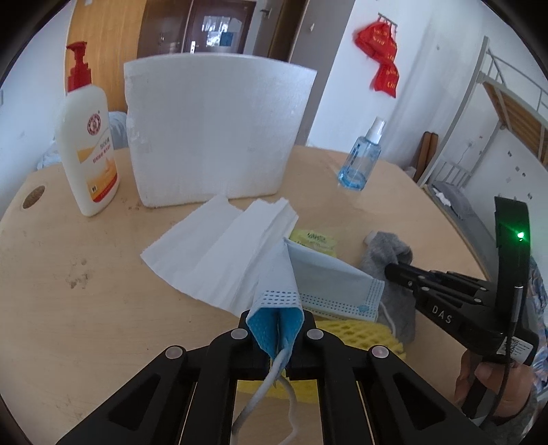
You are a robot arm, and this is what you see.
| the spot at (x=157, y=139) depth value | 5.9 inches |
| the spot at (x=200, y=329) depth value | 5.6 inches |
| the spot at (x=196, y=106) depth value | 5.6 inches |
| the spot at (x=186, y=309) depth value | 5.9 inches |
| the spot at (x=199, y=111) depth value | 5.8 inches |
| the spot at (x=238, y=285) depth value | 5.9 inches |
